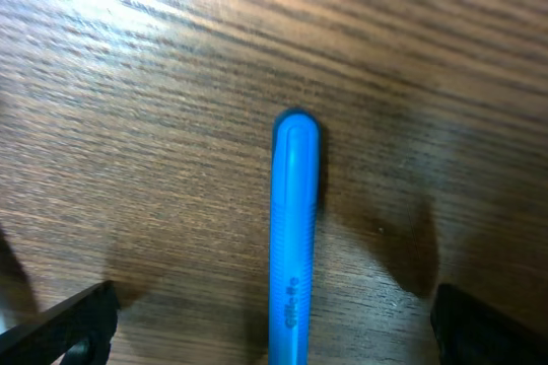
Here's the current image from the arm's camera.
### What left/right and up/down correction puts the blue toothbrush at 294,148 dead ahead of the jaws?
0.2 inches to the right / 1.9 inches up

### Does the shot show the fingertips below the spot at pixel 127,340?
no

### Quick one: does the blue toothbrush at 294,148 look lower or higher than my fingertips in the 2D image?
higher

